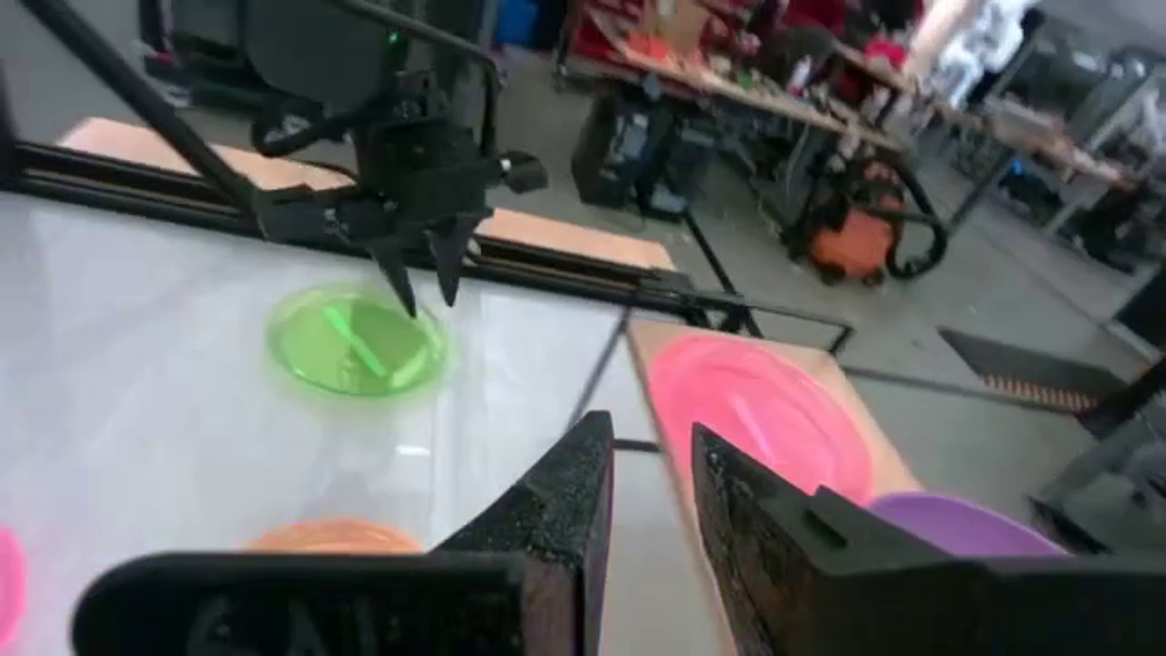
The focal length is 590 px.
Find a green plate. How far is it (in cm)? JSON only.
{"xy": [350, 345], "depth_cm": 52.0}
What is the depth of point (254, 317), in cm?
50.8
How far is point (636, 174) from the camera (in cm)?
283.5
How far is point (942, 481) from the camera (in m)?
2.075
